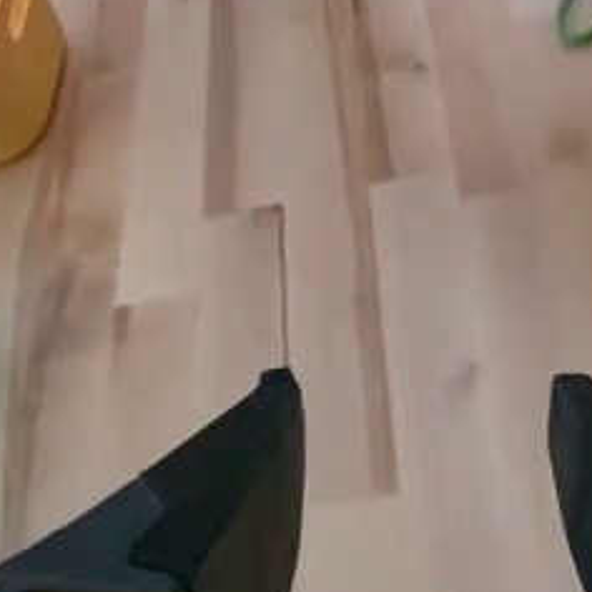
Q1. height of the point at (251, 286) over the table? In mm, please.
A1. about 0 mm

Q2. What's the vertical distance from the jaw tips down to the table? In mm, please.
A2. about 209 mm

